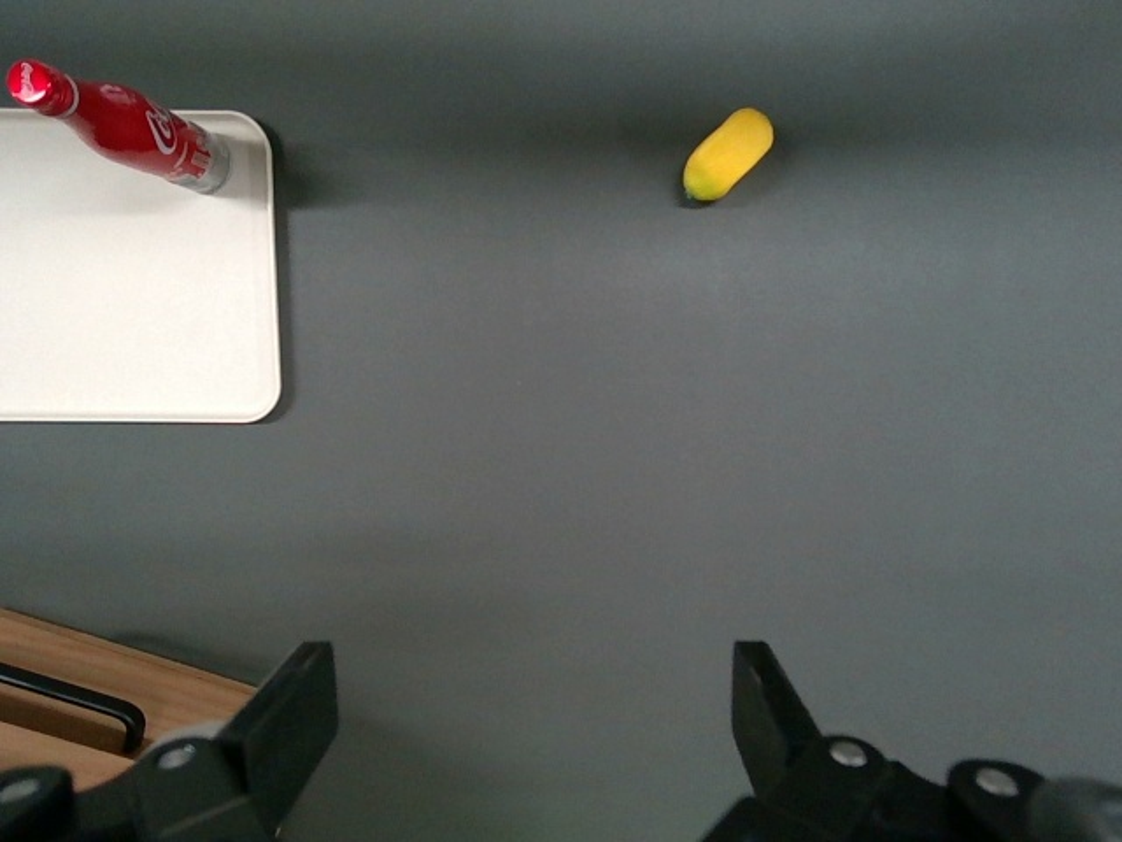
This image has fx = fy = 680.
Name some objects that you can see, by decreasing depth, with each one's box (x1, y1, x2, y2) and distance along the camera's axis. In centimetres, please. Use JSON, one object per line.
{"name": "white tray", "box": [0, 109, 280, 423], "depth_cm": 59.3}
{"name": "yellow mango", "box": [684, 109, 773, 202], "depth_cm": 53.5}
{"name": "red bottle", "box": [7, 60, 230, 193], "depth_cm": 45.0}

